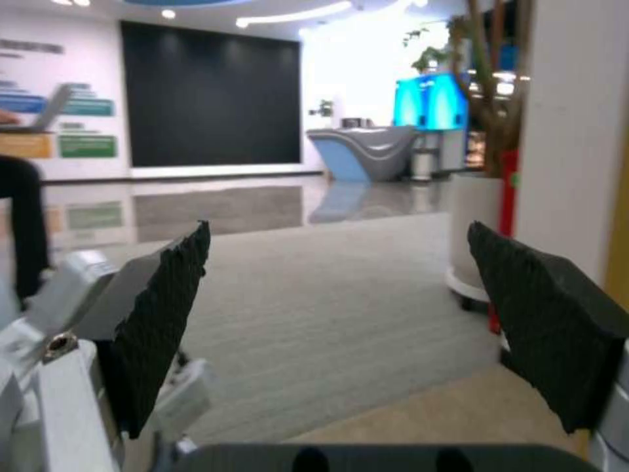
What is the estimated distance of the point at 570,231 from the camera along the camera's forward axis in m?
0.935

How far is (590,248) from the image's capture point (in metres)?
0.885

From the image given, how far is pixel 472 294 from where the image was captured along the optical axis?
149.8 cm

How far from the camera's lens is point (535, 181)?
102.6cm

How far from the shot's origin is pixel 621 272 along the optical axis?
0.308m

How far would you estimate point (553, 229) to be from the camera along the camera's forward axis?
983 millimetres

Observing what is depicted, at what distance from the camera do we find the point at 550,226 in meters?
0.992

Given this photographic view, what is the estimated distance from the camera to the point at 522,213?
1.076 metres

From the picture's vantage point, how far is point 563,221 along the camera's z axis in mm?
954
